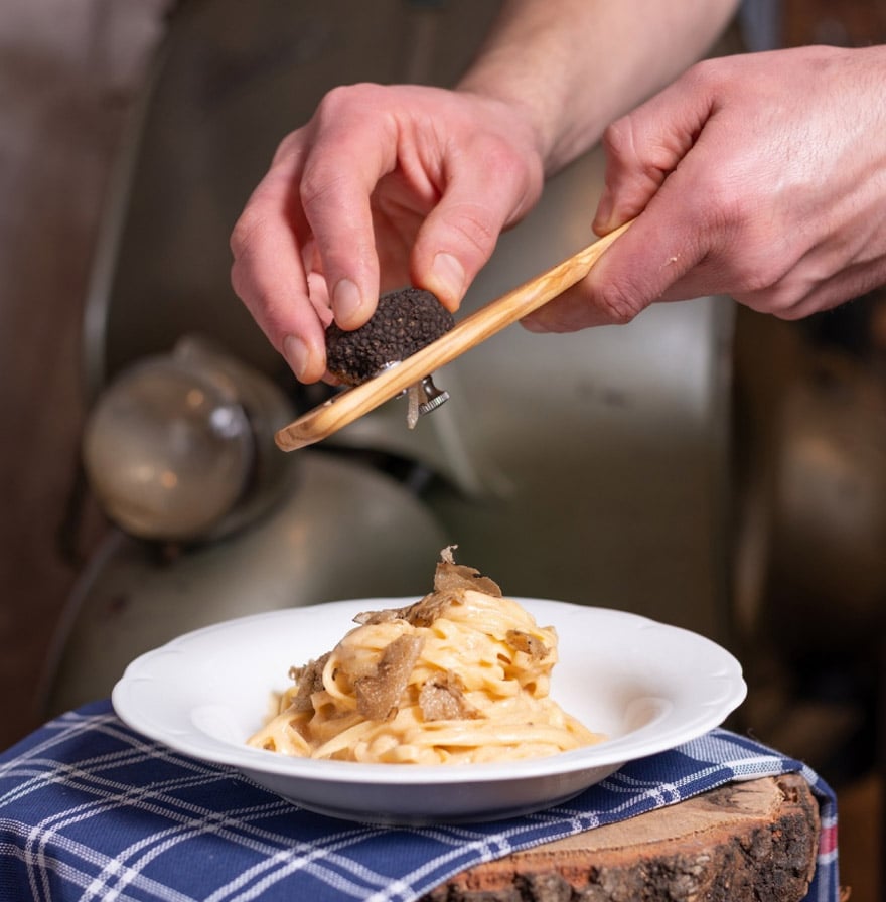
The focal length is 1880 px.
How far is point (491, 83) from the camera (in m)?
1.090
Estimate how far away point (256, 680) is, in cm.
83.9
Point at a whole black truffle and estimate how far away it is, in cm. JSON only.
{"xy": [387, 334], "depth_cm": 81.6}
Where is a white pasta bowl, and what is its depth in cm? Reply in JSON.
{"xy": [585, 684], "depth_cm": 84.4}
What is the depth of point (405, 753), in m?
0.750
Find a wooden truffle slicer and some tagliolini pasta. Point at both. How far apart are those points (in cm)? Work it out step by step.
Wooden truffle slicer: at (441, 349), depth ≈ 78.9 cm
Tagliolini pasta: at (430, 685), depth ≈ 78.5 cm
Gap across the image ≈ 14.1 cm
Depth gap = 78.9 - 78.5 = 0.4 cm
Distance = √(gap across the image² + depth gap²) = √(14.1² + 0.4²) = 14.1 cm
